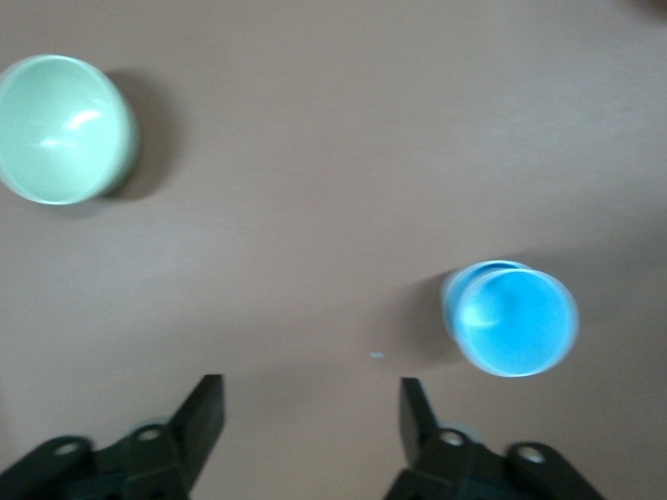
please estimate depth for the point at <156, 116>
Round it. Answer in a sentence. The camera sees the point at <156, 116> at a depth of 41 cm.
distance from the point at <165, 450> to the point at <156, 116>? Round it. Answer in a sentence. The distance separating the point at <165, 450> and the point at <156, 116> is roughly 39 cm.
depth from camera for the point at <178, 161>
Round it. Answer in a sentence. The range from the camera to the point at <178, 161> is 41 cm.
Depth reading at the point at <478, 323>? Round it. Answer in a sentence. Seen from the camera, the point at <478, 323> lies at a depth of 37 cm.
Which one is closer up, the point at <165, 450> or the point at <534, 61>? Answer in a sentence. Of the point at <165, 450> and the point at <534, 61>, the camera is closer to the point at <165, 450>.
